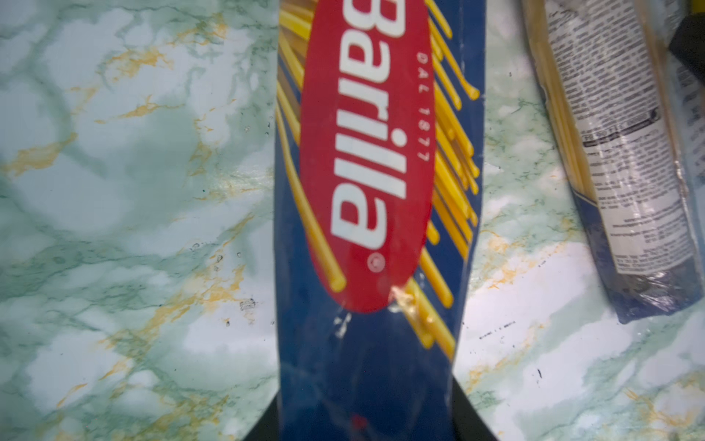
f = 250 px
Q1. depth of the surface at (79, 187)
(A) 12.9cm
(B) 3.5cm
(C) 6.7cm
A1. A

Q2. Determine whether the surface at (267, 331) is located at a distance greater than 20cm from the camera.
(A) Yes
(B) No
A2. B

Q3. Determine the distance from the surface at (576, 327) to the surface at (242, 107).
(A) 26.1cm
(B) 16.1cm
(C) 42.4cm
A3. A

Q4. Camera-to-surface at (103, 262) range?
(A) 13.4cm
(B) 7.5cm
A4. A

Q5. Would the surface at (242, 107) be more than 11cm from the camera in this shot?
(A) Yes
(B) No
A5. A

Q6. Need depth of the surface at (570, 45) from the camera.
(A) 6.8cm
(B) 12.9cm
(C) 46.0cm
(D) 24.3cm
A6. B

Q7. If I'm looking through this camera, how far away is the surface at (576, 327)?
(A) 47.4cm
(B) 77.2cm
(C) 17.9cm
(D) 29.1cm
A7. C

